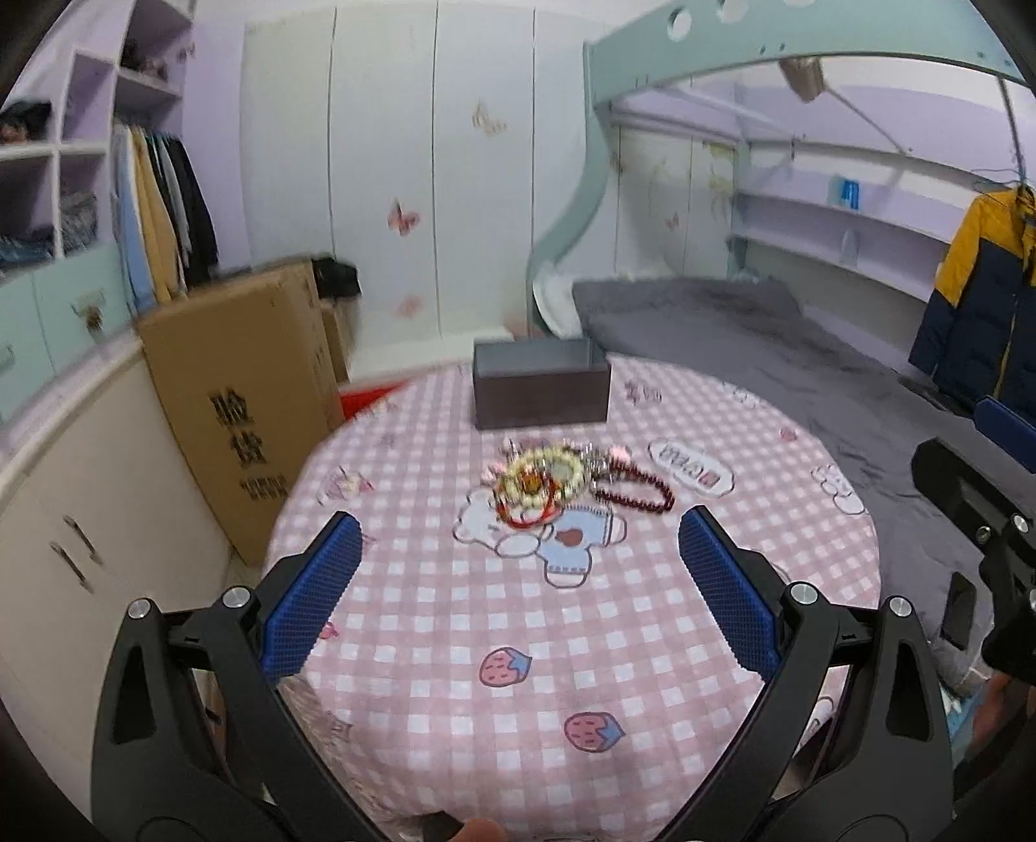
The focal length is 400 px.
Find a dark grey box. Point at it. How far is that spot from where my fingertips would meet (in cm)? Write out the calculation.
Where the fingertips would meet: pixel (520, 504), depth ≈ 13.1 cm
Dark grey box: pixel (526, 381), depth ≈ 39.8 cm
Ahead = object depth − fingertip depth = 39.8 − 13.1 = 26.7 cm
Right of the fingertips ≈ 0.6 cm
Down from the fingertips ≈ -5.3 cm
Total distance = √(ahead² + right² + down²) = √(26.7² + 0.6² + (-5.3)²) = 27.2 cm
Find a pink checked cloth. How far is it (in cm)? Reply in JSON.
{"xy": [551, 679], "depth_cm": 18.9}
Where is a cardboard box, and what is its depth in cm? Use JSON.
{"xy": [239, 357], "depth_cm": 73.8}
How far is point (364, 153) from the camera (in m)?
1.185
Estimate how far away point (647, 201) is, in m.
1.590
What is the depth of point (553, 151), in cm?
138.5
